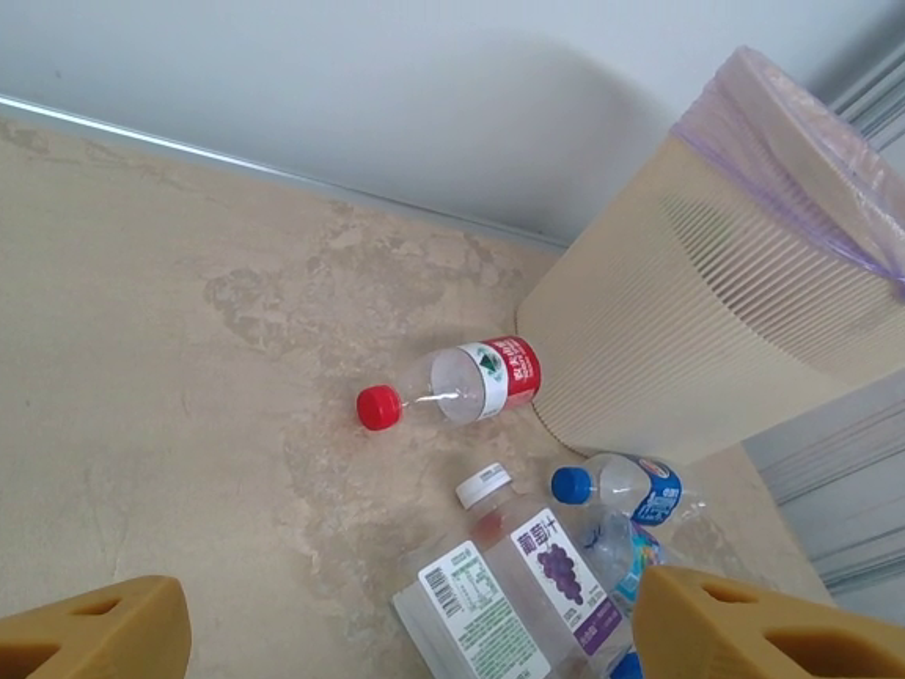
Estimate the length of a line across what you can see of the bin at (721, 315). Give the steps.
Actual span ~ 36.5 cm
Opposite edges: (619, 448), (872, 148)
Span in the image = sqrt((872 - 619)**2 + (448 - 148)**2) = 392 px
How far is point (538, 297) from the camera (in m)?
0.63
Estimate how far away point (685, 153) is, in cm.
47.7
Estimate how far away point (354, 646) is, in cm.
36.4
